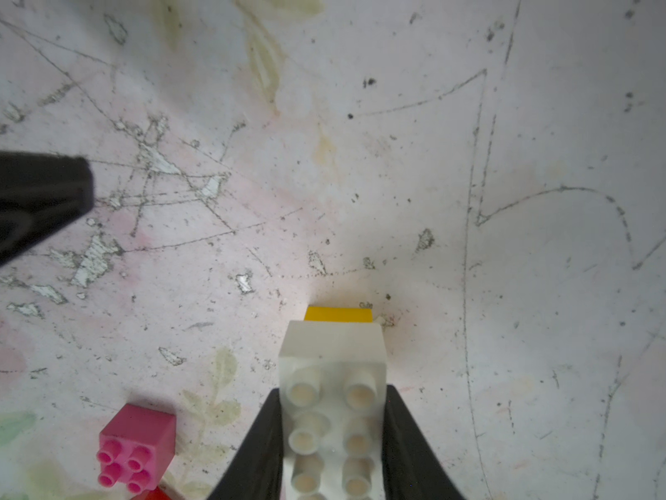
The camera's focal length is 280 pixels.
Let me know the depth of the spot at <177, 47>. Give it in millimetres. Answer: 111 mm.
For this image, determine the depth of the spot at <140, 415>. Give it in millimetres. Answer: 162 mm.
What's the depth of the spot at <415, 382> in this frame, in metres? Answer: 0.150 m.
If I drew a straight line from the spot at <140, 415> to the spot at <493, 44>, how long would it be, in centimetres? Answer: 24.3 cm.
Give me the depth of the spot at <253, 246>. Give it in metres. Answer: 0.133 m.
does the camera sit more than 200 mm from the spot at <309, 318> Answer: No.
